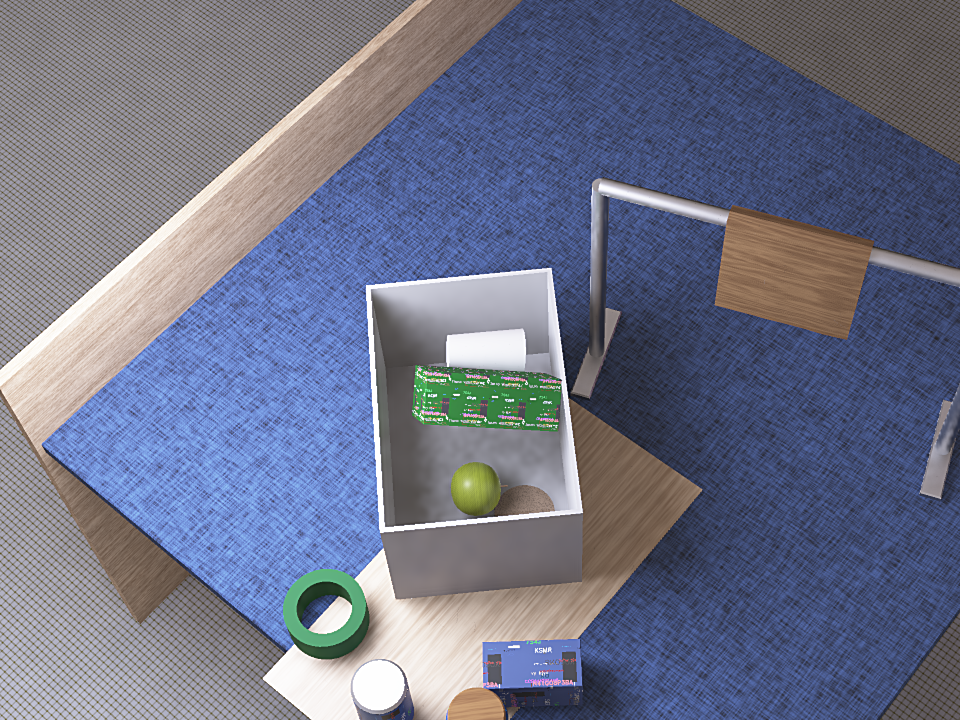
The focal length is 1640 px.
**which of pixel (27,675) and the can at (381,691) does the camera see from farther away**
pixel (27,675)

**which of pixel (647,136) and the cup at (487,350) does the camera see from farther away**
pixel (647,136)

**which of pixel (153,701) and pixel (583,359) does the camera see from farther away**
pixel (153,701)

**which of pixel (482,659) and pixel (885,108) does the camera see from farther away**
pixel (885,108)

